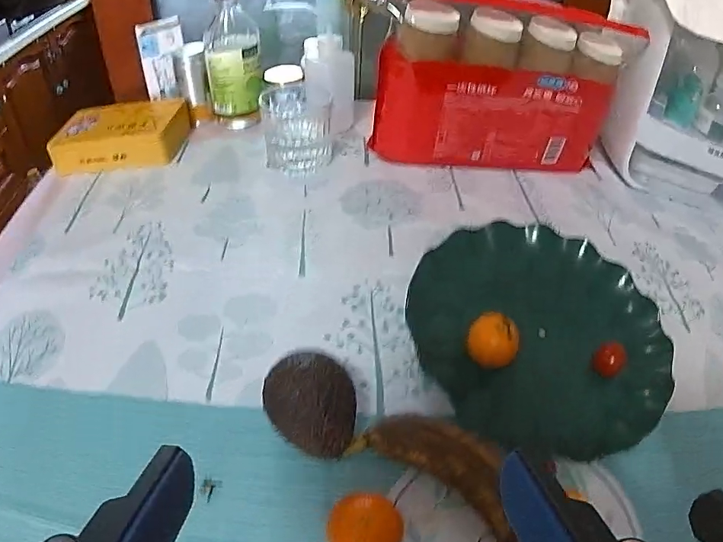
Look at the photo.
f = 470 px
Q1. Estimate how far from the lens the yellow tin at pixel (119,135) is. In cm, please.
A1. ~50.2 cm

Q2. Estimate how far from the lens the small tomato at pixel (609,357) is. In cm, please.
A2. ~33.6 cm

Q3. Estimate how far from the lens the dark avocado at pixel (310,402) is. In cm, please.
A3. ~28.3 cm

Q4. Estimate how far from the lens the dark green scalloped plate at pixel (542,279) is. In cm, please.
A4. ~41.0 cm

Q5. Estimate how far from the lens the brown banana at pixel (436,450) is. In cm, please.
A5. ~28.6 cm

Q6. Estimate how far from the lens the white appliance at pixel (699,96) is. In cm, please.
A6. ~42.3 cm

